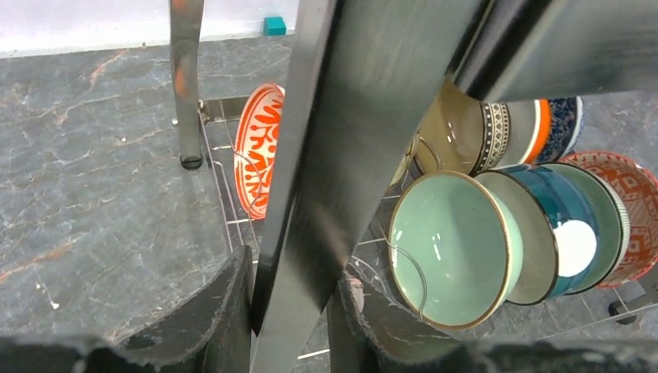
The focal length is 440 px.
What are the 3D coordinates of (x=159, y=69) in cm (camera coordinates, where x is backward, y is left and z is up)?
(-52.3, 20.9, 14.3)

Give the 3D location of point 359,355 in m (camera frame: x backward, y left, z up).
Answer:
(-0.068, -0.005, -0.027)

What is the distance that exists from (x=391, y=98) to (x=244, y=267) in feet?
0.23

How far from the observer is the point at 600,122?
2.051ft

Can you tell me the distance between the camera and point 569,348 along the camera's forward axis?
1.38 inches

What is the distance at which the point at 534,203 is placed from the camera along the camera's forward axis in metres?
0.32

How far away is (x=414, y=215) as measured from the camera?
379 mm

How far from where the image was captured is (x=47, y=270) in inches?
14.05

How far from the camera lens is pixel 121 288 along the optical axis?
0.36 metres

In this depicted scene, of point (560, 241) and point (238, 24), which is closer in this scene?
point (560, 241)

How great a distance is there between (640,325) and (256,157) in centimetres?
41.2

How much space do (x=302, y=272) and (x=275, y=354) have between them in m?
0.04

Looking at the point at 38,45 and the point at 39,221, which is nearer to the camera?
the point at 39,221

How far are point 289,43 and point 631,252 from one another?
45.3 centimetres

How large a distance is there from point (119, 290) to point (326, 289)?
0.32 m

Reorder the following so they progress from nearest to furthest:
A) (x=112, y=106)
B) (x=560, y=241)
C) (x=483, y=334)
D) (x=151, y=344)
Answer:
(x=151, y=344), (x=560, y=241), (x=483, y=334), (x=112, y=106)

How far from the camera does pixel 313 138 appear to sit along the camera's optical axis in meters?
0.07

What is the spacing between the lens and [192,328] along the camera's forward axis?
78 millimetres

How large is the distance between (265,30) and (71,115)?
28.2 cm

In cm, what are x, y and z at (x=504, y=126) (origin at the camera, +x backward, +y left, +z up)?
(-39.7, -15.4, 5.3)

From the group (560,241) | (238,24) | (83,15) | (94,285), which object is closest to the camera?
(560,241)

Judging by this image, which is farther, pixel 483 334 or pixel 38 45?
pixel 38 45

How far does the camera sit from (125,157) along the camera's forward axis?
1.443 ft
